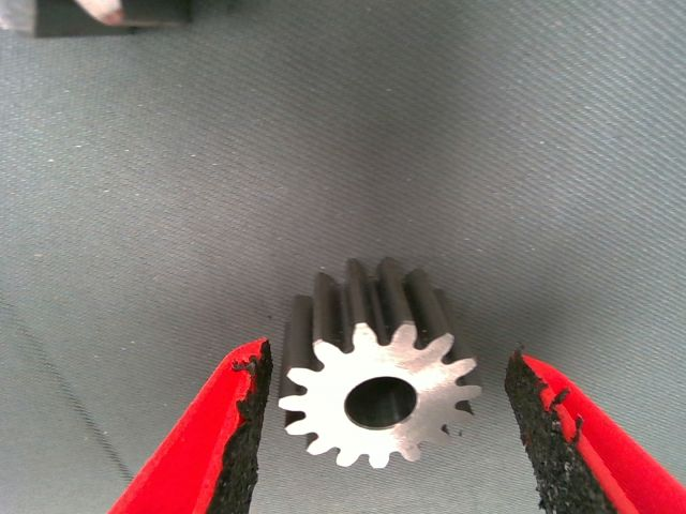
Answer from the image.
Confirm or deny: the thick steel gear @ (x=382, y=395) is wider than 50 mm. No.
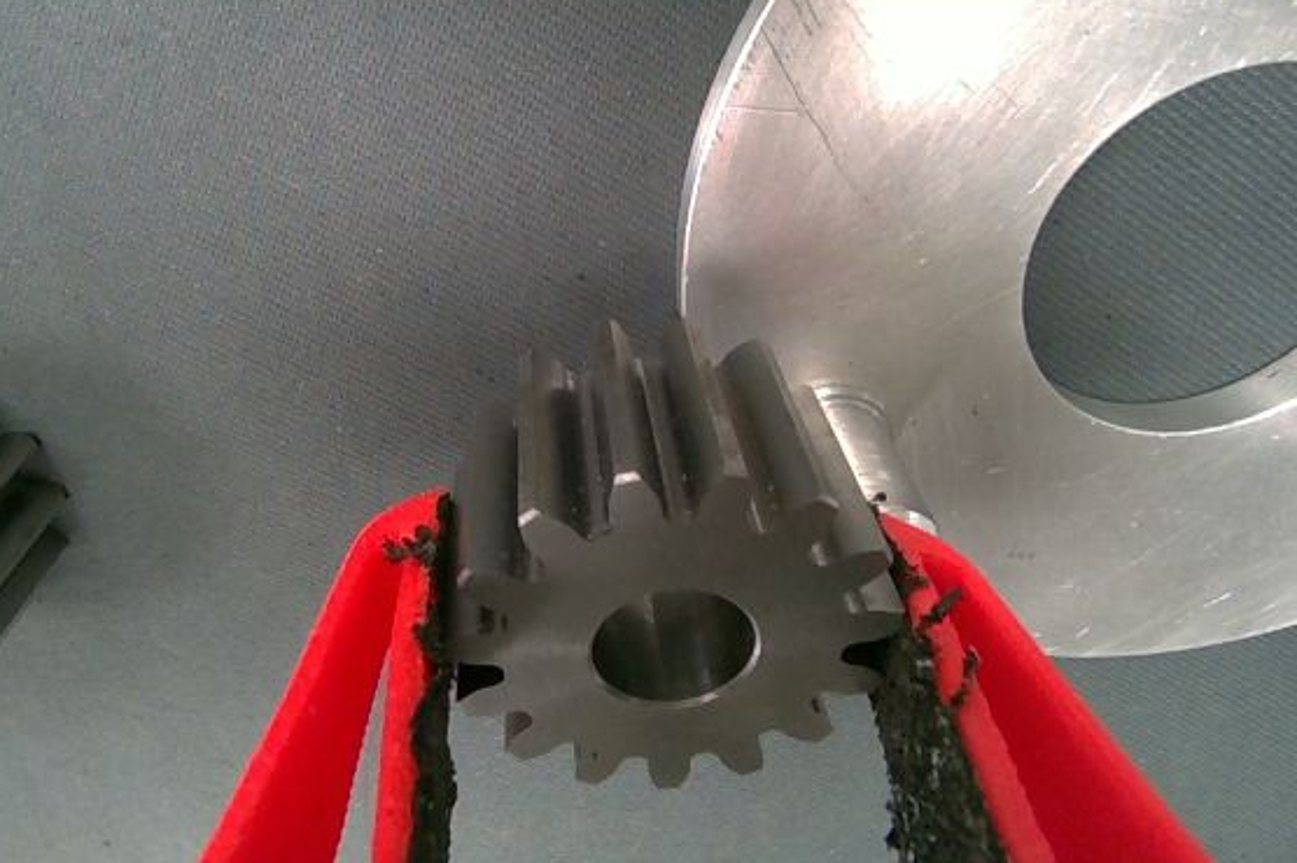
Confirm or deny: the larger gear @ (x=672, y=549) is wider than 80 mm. No.
